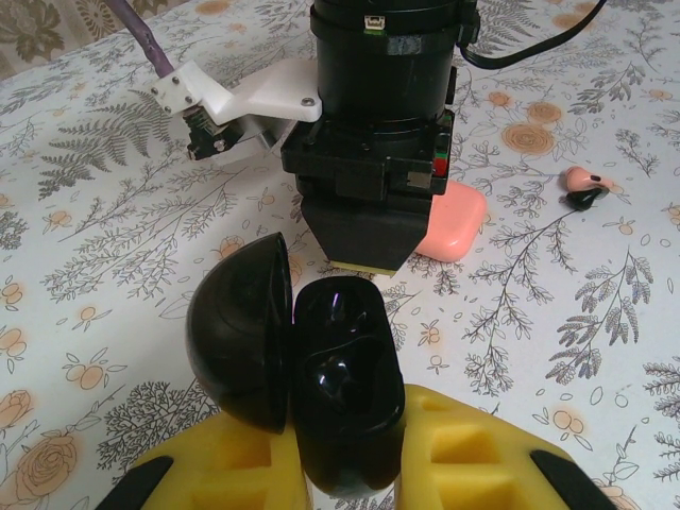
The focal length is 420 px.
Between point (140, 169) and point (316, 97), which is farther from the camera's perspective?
point (140, 169)

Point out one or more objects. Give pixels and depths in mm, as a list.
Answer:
- small circuit board (203, 132): 195 mm

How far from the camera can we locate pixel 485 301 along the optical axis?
23.7cm

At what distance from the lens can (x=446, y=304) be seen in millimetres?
237

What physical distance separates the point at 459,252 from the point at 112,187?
0.255 metres

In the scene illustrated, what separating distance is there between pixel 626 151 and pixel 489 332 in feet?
0.655

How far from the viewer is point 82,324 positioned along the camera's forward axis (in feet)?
0.781

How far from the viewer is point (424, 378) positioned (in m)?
0.211

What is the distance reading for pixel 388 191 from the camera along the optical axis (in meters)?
0.182

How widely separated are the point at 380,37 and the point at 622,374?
19.8 centimetres

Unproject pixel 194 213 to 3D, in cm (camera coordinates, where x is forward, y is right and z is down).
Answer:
(28.9, -10.4, -3.0)

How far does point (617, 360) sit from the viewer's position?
0.697ft

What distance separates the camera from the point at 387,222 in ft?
0.615

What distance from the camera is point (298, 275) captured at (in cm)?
25.3

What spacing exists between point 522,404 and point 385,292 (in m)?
0.091

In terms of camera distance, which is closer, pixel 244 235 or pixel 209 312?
pixel 209 312

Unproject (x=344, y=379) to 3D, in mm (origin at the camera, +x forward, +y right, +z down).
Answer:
(76, 0, 23)

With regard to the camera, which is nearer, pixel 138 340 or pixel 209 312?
pixel 209 312
